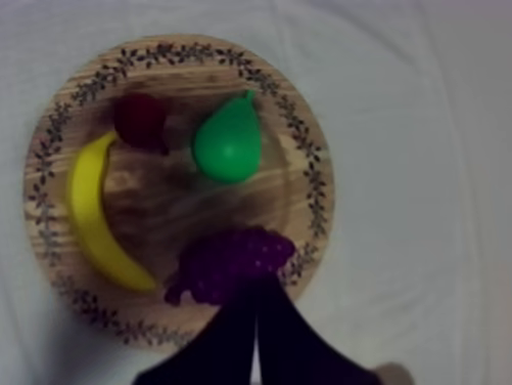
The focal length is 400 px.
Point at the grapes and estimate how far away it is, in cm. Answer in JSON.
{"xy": [224, 265], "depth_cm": 33.4}
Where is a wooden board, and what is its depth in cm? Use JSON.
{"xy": [175, 200], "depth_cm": 36.8}
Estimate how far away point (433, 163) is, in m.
0.479
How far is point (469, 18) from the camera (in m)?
0.472
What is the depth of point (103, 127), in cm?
34.2
